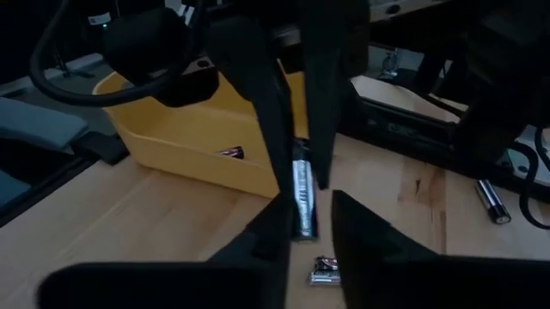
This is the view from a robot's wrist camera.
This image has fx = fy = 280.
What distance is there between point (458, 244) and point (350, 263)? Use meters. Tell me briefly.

From point (458, 244) to point (350, 263) it is 0.227 m.

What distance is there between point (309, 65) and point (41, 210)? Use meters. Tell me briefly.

From point (309, 65) to point (41, 210) it is 0.257 m.

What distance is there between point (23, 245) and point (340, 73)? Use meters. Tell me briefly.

From point (23, 245) to point (340, 73) it is 0.261 m.

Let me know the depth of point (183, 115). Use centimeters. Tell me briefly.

The camera sees point (183, 115) at a depth of 34.7 cm.

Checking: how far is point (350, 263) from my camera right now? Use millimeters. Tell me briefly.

In this image, the depth of point (350, 263) is roughly 79 mm.

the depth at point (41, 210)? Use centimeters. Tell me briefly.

Measured from the camera, point (41, 210) is 23.6 cm away.

